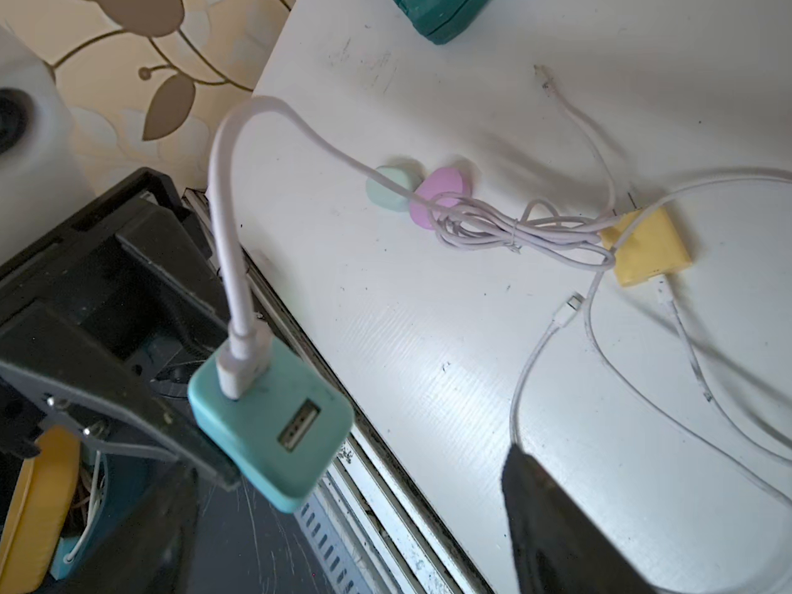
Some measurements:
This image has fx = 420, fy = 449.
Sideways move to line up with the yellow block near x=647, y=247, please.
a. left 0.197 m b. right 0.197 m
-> b.
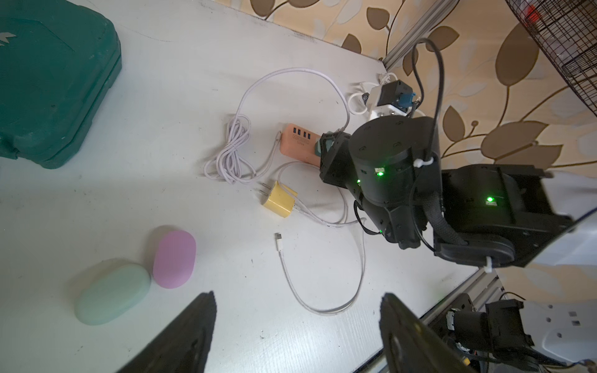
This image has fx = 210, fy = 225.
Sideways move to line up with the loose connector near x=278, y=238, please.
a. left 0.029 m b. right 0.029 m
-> a.
